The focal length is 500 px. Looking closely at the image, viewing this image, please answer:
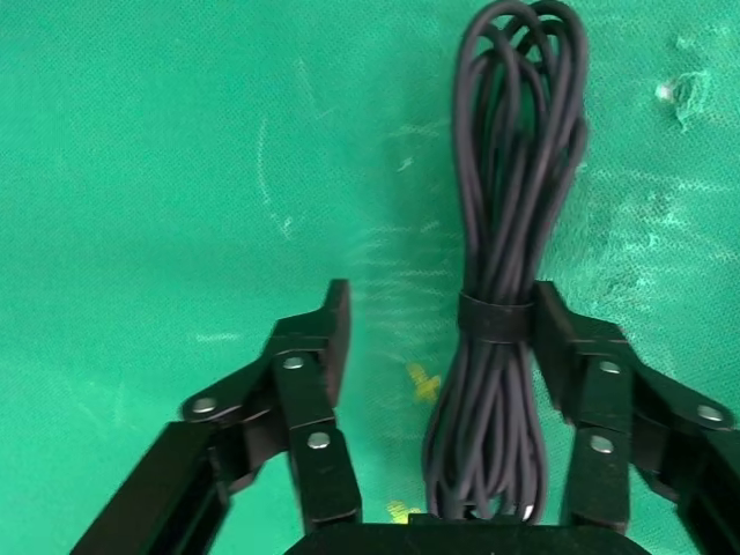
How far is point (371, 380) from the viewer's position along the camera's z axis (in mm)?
195

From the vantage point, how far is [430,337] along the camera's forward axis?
18.5 centimetres

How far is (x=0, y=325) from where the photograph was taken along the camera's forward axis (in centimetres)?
23.6

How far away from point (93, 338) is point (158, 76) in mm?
113

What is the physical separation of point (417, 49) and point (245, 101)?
0.064 metres

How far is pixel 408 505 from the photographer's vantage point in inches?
7.99

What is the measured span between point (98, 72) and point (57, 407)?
148 mm

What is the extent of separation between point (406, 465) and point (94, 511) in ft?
0.516

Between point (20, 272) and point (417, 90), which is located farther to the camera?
point (20, 272)

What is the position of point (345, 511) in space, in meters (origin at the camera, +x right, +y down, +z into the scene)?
(-0.004, 0.038, 0.081)

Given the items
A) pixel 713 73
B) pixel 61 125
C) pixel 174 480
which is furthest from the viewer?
pixel 61 125

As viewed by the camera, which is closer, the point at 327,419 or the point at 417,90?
the point at 327,419

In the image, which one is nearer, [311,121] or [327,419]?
[327,419]

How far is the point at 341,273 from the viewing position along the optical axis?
188 mm

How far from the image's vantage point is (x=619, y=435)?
9.2cm

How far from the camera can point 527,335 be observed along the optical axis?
0.154 meters

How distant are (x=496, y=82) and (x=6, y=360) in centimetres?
24.1

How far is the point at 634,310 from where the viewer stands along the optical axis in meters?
0.164

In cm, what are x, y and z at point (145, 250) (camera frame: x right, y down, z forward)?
(-8.9, -1.1, 20.8)

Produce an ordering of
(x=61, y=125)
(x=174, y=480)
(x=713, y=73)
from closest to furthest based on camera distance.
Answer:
(x=174, y=480) → (x=713, y=73) → (x=61, y=125)

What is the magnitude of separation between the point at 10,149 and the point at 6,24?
4.6 cm

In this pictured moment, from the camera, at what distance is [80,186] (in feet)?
0.685

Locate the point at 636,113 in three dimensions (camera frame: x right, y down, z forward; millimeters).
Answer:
(84, -51, 151)
